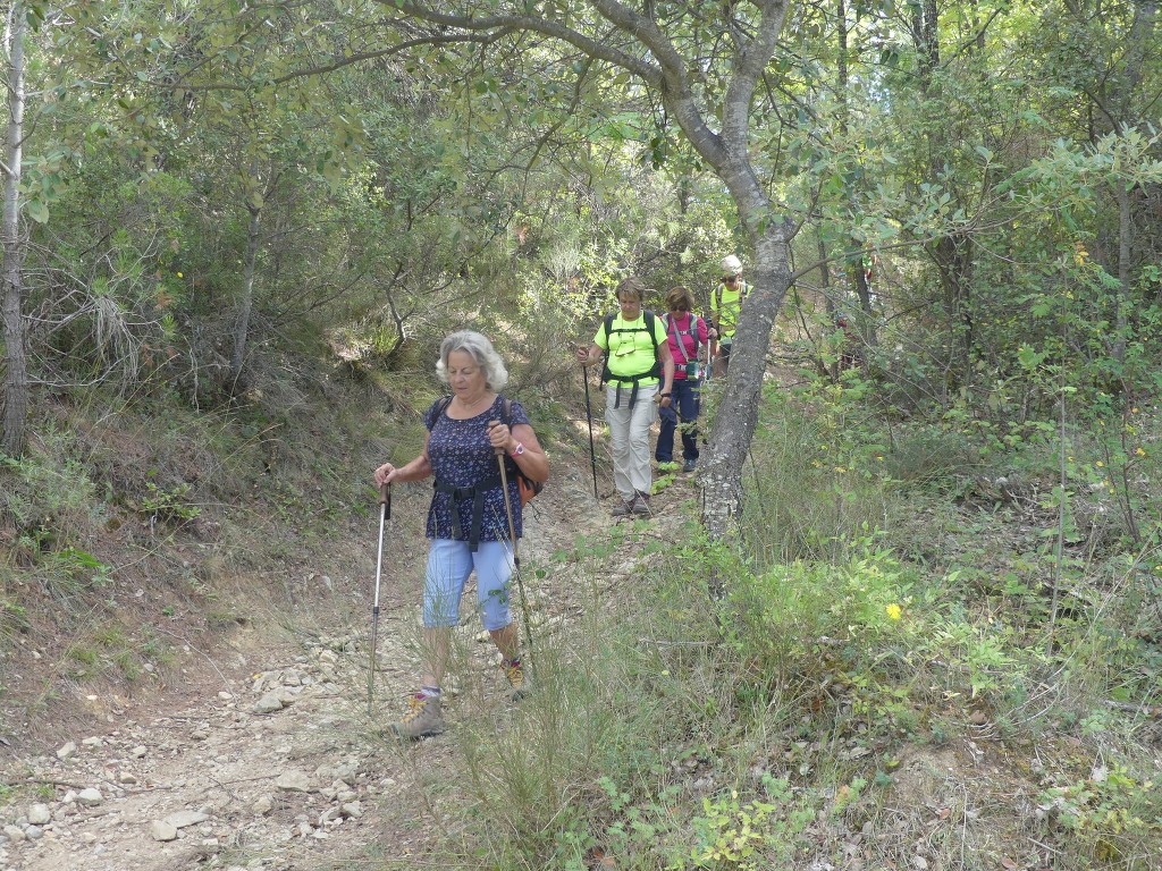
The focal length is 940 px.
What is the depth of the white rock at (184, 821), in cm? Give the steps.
Edge pixels: (169, 824), (206, 813)
Real size ~ 17.7 cm
Size in pixels = sqrt((206 - 169)**2 + (824 - 813)**2) = 39 px
Distance = focal length * real size / size in pixels = 940 * 17.7 / 39 = 426.6 cm
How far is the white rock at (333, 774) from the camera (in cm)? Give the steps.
Edge pixels: (314, 773), (356, 773)
Real size ~ 20.7 cm
Size in pixels = 356 - 314 = 42 px
Distance = focal length * real size / size in pixels = 940 * 20.7 / 42 = 463.3 cm
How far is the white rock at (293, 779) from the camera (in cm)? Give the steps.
Edge pixels: (276, 779), (310, 781)
Real size ~ 16.8 cm
Size in pixels = sqrt((310 - 276)**2 + (781 - 779)**2) = 34 px
Distance = focal length * real size / size in pixels = 940 * 16.8 / 34 = 464.5 cm
